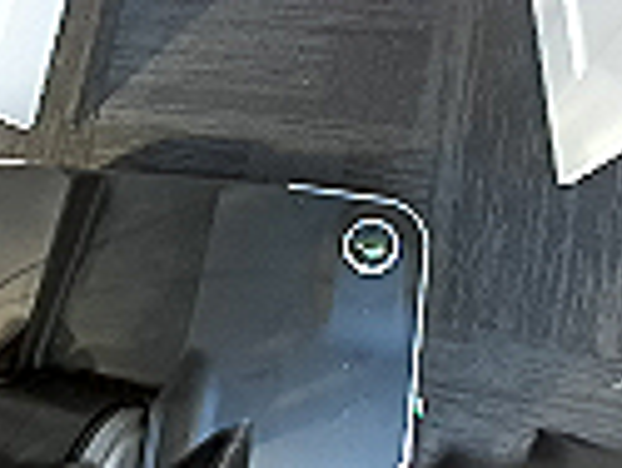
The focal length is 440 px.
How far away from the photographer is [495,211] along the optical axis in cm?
66.3

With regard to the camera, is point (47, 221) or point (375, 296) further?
point (47, 221)

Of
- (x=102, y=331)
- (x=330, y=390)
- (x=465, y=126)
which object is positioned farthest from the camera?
(x=465, y=126)

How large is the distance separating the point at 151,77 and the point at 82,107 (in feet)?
0.51

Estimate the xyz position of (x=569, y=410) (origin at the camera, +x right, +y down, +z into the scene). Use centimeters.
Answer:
(37.1, 25.3, 61.2)

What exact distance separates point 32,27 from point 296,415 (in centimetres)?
78.7

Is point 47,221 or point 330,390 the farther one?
point 47,221

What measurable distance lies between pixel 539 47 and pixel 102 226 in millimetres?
692

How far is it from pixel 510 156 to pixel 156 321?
556mm

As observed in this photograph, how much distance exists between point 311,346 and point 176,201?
0.816ft

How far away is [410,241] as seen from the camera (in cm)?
42.8

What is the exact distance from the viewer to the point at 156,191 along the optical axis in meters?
0.55

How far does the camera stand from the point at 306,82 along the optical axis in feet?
2.46

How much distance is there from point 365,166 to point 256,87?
0.24m

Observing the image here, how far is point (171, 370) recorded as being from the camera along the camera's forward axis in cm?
46.5

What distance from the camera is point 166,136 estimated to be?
79.6 cm

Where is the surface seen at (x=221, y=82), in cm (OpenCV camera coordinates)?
(-16.1, -27.3, 78.4)

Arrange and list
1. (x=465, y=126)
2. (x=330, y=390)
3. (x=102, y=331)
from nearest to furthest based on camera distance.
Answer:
1. (x=330, y=390)
2. (x=102, y=331)
3. (x=465, y=126)

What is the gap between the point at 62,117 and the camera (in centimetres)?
85.1

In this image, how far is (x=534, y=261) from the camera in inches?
25.29

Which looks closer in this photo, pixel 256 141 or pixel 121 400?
pixel 121 400

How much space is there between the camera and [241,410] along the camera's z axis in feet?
1.38

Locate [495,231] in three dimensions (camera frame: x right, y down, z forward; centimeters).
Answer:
(28.1, -0.4, 65.9)
